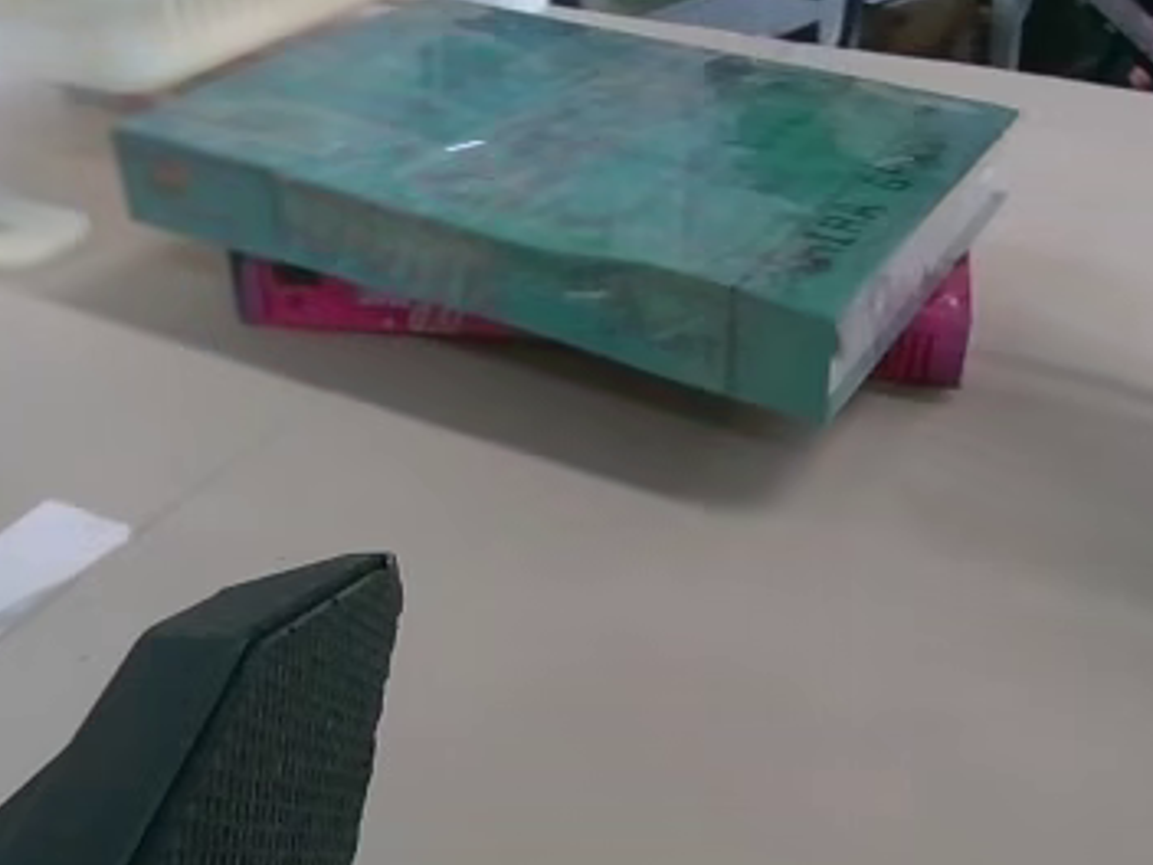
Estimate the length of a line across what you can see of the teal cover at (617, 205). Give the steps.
Real size ≈ 24.3 cm
Endpoints: (151, 111), (944, 271)
Size in the image = √((944 - 151)² + (271 - 111)²) = 809 px
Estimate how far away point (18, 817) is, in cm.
6.3
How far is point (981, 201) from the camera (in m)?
0.398
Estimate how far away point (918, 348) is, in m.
0.376
